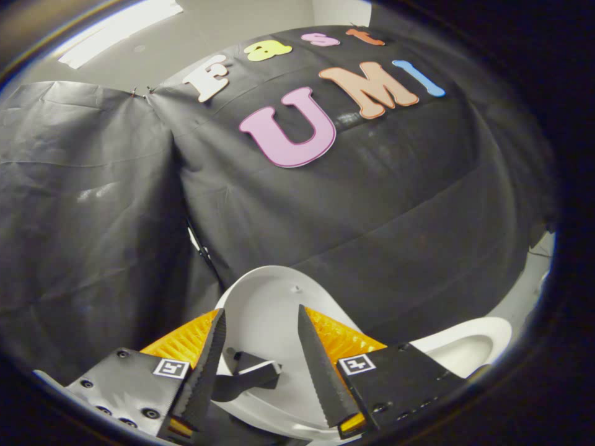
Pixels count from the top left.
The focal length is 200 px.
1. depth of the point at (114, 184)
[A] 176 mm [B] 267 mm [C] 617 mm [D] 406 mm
D
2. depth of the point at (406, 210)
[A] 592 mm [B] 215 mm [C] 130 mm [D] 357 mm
A
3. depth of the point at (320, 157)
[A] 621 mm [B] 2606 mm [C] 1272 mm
A
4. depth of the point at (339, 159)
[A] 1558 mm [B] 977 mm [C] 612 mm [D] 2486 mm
C
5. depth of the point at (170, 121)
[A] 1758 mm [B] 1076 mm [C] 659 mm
C
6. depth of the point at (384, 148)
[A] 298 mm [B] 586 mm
B
